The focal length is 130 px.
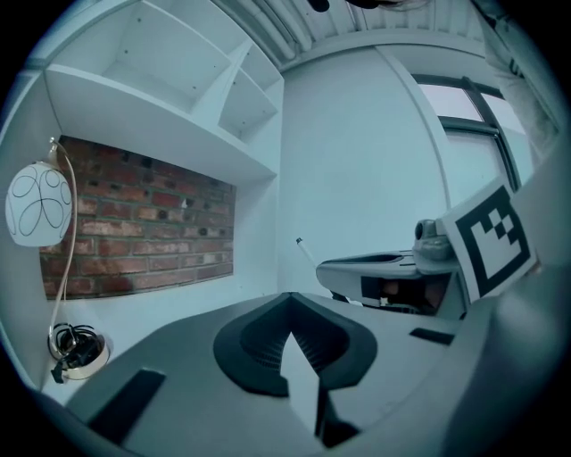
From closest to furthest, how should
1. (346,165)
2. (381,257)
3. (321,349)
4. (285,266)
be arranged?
(321,349), (381,257), (346,165), (285,266)

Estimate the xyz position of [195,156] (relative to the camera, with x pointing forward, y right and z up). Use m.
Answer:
(0.341, -0.280, 0.212)

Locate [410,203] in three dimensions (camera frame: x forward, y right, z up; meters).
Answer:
(0.524, 0.610, 0.106)

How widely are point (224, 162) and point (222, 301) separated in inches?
20.51

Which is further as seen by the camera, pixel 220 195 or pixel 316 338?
pixel 220 195

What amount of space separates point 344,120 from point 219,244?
1034 millimetres

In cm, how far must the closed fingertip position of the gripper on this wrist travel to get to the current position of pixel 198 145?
40.3

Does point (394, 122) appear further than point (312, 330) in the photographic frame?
Yes

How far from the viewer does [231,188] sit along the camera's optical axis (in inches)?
26.04

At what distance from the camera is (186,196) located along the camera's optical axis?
461 mm

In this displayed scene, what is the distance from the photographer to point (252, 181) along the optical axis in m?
0.557

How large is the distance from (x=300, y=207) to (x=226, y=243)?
464mm

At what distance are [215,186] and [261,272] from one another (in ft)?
1.455

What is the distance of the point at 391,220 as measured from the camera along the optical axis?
0.569 m

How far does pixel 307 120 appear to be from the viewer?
32.27 inches

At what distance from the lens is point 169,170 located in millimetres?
393

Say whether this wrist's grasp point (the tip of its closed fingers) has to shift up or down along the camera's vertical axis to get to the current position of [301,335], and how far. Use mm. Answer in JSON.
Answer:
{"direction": "down", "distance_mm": 30}

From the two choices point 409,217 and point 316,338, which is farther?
point 409,217

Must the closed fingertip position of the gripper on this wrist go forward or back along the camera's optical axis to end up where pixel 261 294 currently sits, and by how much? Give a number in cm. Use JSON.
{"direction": "forward", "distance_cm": 39.6}

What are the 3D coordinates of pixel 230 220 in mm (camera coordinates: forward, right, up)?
(659, -290, 24)

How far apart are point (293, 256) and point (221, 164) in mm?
620

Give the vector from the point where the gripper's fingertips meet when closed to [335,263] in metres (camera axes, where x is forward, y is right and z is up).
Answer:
(0.022, 0.042, 0.014)

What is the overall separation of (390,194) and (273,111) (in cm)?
68.7

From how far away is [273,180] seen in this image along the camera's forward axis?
0.504 metres

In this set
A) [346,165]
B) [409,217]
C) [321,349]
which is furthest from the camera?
[346,165]

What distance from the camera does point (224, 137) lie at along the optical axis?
0.937ft

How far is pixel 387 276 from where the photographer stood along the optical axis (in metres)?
0.083
